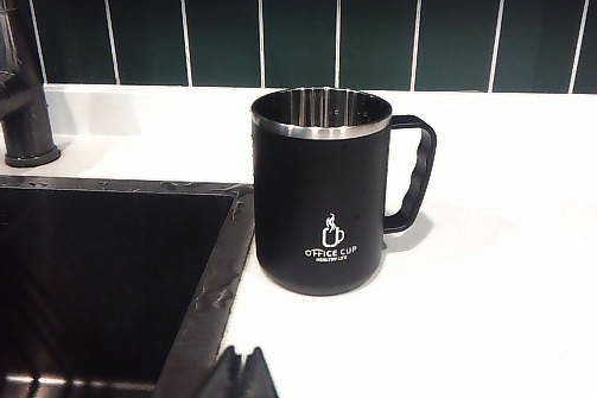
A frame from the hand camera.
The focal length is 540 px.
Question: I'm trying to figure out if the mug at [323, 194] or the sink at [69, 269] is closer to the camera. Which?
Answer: Looks like the mug.

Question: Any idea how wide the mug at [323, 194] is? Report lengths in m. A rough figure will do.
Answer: Close to 0.11 metres.

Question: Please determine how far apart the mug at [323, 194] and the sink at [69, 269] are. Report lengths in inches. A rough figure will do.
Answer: That's roughly 12 inches.

